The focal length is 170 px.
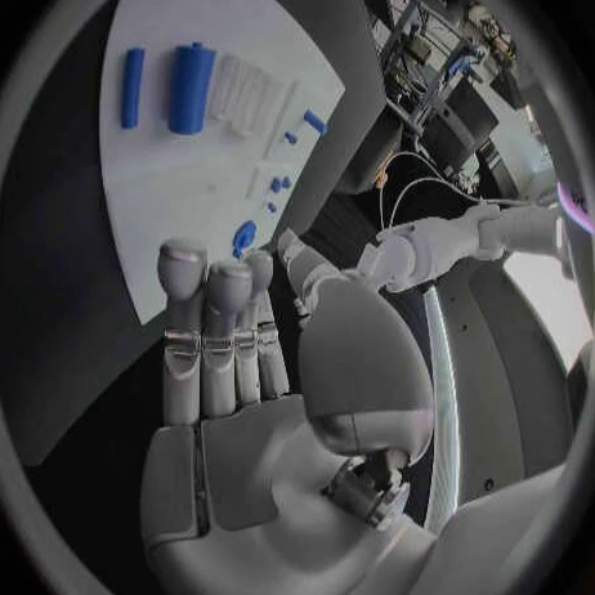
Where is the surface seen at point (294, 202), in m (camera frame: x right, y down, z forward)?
(-0.007, -0.225, 0.482)

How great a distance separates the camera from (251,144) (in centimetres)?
19.8

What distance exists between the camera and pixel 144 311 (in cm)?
21.0

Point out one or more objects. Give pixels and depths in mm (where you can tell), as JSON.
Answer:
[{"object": "cylinders", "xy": [189, 88]}, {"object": "board", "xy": [178, 180], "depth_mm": 143}]

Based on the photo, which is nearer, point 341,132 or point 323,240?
point 341,132

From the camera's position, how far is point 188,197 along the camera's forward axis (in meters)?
0.169

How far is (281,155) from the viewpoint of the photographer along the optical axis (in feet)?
0.870

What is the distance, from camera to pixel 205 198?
196 mm

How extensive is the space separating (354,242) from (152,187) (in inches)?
77.91

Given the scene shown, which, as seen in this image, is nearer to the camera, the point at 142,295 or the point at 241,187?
the point at 142,295

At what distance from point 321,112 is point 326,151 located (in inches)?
6.11

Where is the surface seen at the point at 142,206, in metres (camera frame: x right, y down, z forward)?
(-0.156, -0.074, 0.120)

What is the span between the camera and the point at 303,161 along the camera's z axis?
0.343m

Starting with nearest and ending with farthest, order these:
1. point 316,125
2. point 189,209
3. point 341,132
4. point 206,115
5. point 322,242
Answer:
point 206,115, point 189,209, point 316,125, point 341,132, point 322,242

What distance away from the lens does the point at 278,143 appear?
9.30 inches

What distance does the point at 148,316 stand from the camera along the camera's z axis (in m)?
0.227

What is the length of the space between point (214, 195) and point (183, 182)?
5.9cm

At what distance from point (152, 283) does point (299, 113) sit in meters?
0.310
